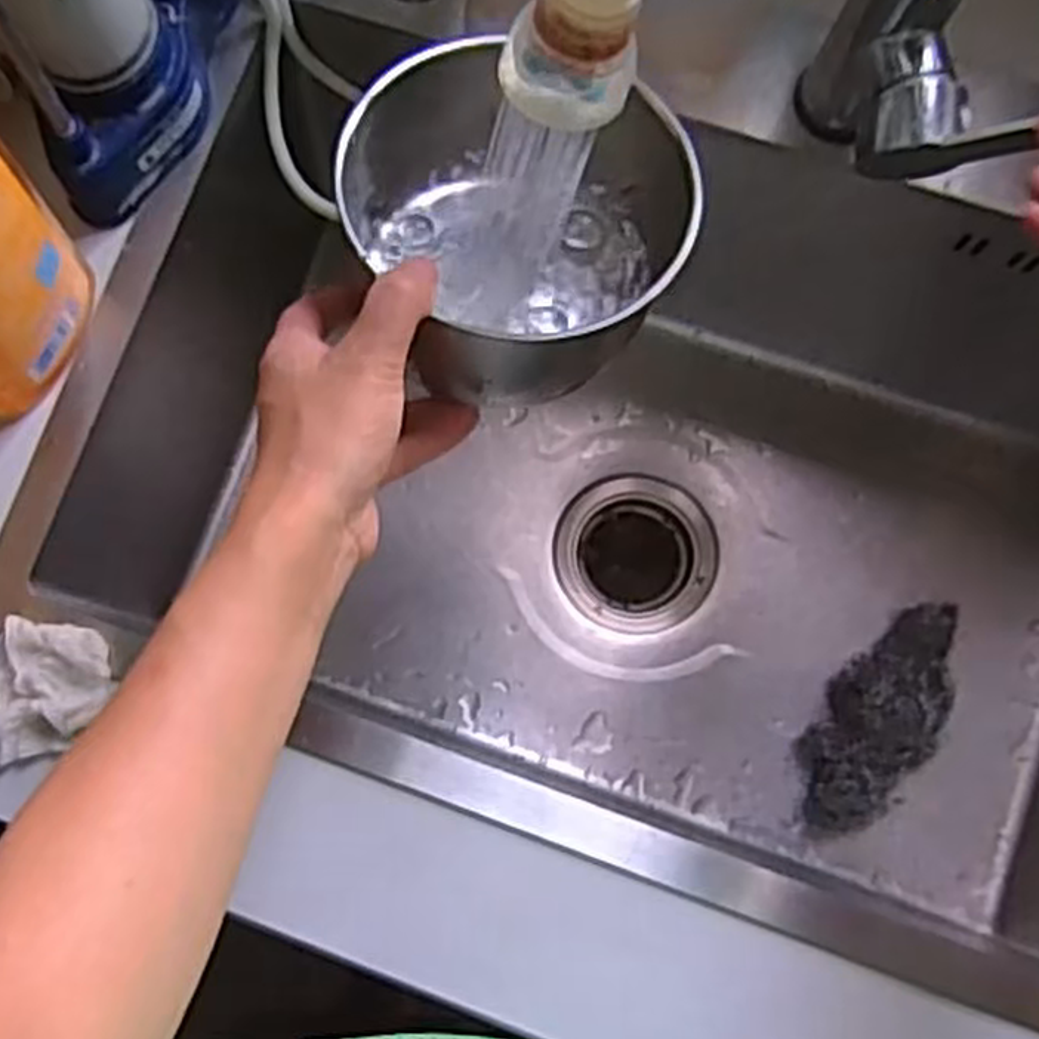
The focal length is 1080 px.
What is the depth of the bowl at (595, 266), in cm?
45.0
